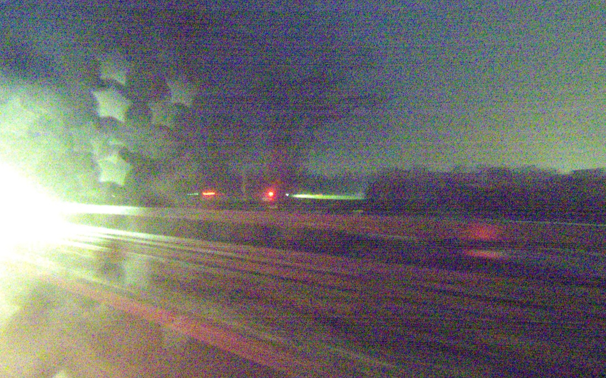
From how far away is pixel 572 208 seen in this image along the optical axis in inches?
2249

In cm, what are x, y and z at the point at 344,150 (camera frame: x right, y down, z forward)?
(180, -164, 1804)

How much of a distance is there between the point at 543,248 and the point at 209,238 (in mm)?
20127

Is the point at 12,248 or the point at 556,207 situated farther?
the point at 556,207

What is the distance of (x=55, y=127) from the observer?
151 ft

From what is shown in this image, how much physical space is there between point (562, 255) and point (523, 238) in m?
0.30

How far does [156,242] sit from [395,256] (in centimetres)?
982

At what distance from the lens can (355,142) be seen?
58.0ft

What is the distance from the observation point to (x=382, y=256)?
17.8 metres

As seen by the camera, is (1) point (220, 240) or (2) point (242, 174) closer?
(1) point (220, 240)

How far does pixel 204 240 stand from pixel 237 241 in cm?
170

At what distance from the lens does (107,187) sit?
3699 cm

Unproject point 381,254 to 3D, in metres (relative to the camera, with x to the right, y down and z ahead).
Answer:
(3.45, 2.76, 18.40)

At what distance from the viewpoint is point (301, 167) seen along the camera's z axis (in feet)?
61.7

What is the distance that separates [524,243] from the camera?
10.9ft

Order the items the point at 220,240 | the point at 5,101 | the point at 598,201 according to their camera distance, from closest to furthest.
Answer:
the point at 220,240 → the point at 5,101 → the point at 598,201

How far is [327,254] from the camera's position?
18089 millimetres

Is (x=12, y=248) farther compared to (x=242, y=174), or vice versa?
(x=242, y=174)

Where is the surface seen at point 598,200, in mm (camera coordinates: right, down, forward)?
(38844, 1433, 54884)

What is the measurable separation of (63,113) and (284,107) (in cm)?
994

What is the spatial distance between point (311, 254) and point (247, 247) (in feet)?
9.52

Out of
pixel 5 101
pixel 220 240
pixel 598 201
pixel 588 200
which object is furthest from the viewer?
pixel 588 200

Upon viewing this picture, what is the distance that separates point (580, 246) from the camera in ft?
10.0
